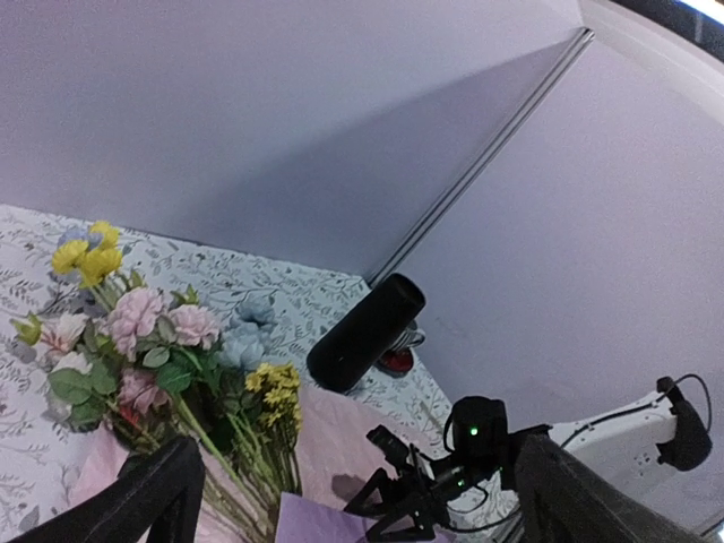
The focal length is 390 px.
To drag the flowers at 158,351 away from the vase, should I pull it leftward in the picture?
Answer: Yes.
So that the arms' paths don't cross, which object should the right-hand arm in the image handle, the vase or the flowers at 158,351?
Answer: The vase.
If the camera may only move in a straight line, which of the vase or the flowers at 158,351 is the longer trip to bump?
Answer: The vase.
